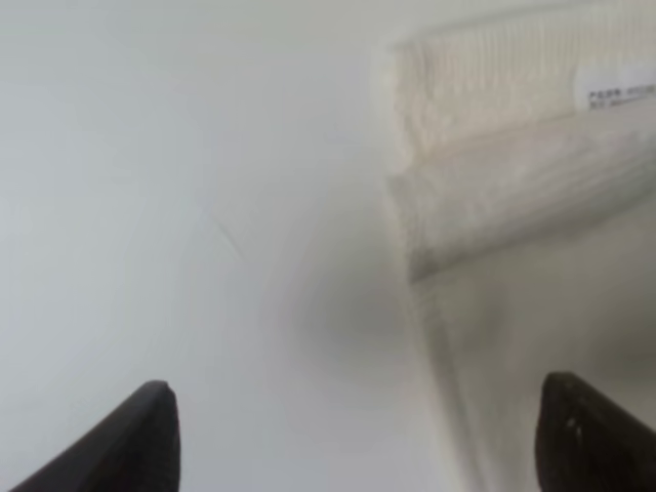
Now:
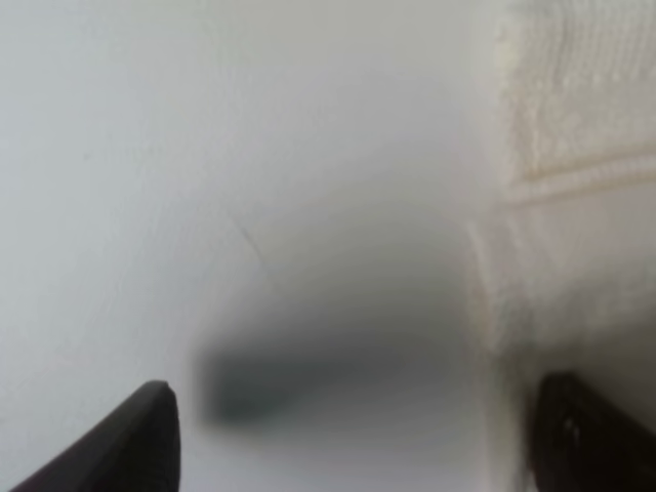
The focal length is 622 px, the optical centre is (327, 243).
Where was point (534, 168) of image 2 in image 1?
[425, 156]
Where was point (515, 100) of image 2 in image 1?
[403, 110]
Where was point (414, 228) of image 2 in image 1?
[347, 211]
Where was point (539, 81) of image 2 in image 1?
[417, 95]
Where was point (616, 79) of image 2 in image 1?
[469, 87]
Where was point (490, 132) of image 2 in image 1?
[390, 134]
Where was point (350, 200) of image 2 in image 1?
[297, 195]
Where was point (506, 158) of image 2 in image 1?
[404, 151]
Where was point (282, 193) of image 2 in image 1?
[247, 195]
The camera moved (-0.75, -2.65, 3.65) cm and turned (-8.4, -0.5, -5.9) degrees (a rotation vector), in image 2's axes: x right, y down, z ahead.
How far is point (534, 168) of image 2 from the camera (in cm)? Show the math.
Match in image 1: (425, 156)
Lens distortion: small
Corrected for the turn = (425, 156) rotated by (8.4, 0.5, 5.9) degrees = (447, 72)
Shift in y = 72 - 168 = -96 px
Pixels from centre = 72 - 243 = -171 px
Depth = (focal length * move down - pixels from centre * move ahead) / shift = (622 * (-2.65) - (-171) * 3.65) / (-96) = (-1648.3 - (-624.15)) / (-96) = -1024.15 / (-96) = 10.7 cm
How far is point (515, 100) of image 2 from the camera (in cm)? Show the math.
Match in image 1: (403, 110)
Lens distortion: small
Corrected for the turn = (403, 110) rotated by (8.4, 0.5, 5.9) degrees = (431, 20)
Shift in x = 431 - 515 = -84 px
Pixels from centre = 431 - 327 = 104 px
Depth = (focal length * move right - pixels from centre * move ahead) / shift = (622 * (-0.75) - 104 * 3.65) / (-84) = (-466.5 - 379.6) / (-84) = -846.1 / (-84) = 10.1 cm
